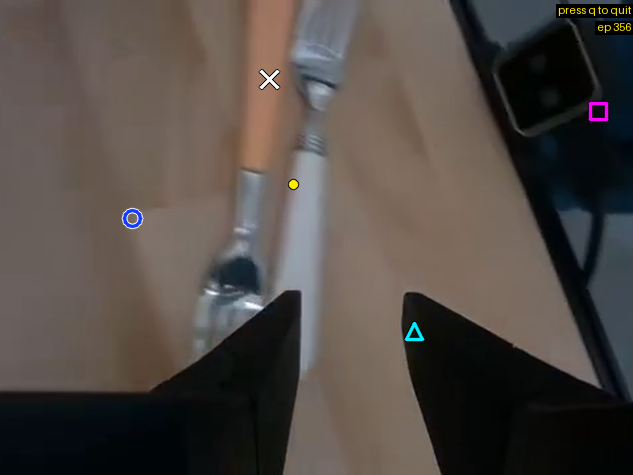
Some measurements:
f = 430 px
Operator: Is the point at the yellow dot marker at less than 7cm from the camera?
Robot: no
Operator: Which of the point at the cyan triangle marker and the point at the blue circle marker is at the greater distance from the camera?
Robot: the point at the blue circle marker
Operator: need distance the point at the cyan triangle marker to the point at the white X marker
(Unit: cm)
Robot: 12.6cm
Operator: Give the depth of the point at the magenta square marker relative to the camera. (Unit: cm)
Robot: 20.8cm
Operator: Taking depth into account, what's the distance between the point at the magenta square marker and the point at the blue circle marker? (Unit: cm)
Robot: 21.9cm
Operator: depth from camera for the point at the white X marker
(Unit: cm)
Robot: 17.7cm
